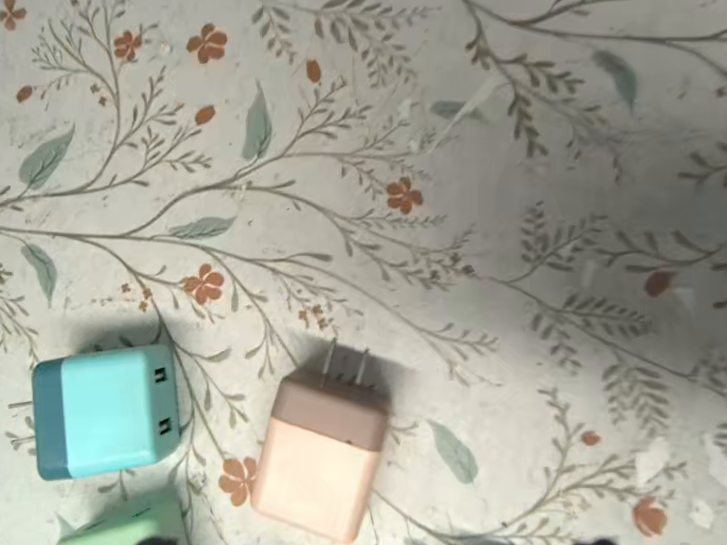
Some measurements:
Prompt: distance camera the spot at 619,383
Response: approx. 9.1 inches

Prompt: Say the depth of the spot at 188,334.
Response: approx. 10.0 inches

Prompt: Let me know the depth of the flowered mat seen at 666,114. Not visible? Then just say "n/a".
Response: approx. 9.2 inches

